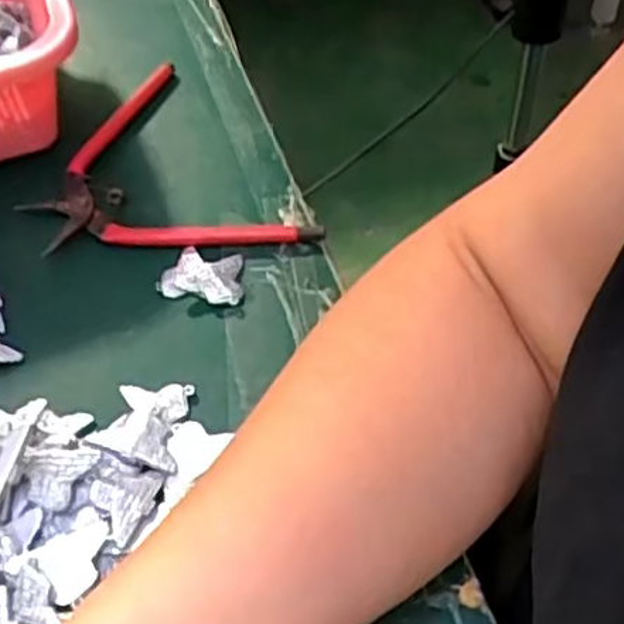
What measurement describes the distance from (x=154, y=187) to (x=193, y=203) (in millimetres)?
21

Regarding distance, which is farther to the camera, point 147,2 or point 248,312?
point 147,2

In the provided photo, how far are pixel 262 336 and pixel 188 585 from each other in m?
0.15

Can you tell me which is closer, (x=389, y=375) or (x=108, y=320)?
(x=389, y=375)

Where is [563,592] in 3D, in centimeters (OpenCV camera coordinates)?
(6.6, 7.4, 21.8)

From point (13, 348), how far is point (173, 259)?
82mm

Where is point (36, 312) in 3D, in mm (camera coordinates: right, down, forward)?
(-125, 0, 387)

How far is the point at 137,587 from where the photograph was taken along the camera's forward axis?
0.24 metres

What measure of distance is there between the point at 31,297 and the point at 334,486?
20.0 cm

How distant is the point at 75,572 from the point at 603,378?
0.20 meters

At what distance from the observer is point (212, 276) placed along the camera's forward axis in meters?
0.39

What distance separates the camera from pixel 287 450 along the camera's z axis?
0.873 feet

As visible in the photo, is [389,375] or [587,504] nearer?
[587,504]

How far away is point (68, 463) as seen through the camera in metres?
0.32

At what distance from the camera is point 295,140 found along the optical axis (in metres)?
1.51

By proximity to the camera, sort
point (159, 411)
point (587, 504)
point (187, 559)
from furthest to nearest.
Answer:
point (159, 411) > point (187, 559) > point (587, 504)

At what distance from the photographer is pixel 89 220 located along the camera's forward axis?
1.363 feet

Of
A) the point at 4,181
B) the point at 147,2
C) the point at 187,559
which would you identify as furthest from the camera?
the point at 147,2

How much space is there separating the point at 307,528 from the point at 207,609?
0.04 m

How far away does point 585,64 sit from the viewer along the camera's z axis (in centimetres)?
175.6

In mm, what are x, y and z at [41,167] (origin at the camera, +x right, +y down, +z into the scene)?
(-140, -75, 440)

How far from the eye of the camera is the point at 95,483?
1.043 ft

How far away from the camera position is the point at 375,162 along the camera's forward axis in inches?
58.55
